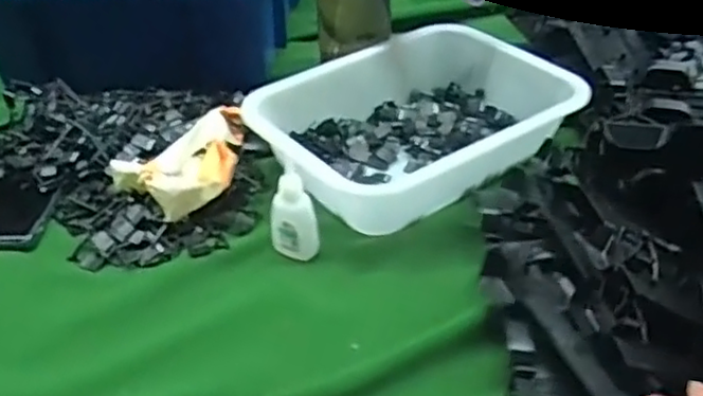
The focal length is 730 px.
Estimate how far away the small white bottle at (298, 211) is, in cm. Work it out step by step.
Edge pixels: (290, 162), (290, 258)
True size ≈ 6.8 cm
Size in pixels = 258 − 162 = 96 px
Depth = focal length × true size ÷ size in pixels = 730 × 6.8 ÷ 96 = 51.7 cm
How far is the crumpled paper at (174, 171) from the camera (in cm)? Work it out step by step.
Edge pixels: (113, 186), (243, 121)
True size ≈ 11.5 cm
Size in pixels = √((243 − 113)² + (186 − 121)²) = 145 px
Depth = focal length × true size ÷ size in pixels = 730 × 11.5 ÷ 145 = 57.9 cm
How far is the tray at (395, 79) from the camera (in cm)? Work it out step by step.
Edge pixels: (304, 187), (584, 79)
True size ≈ 25.1 cm
Size in pixels = √((584 − 304)² + (187 − 79)²) = 300 px
Depth = focal length × true size ÷ size in pixels = 730 × 25.1 ÷ 300 = 61.1 cm
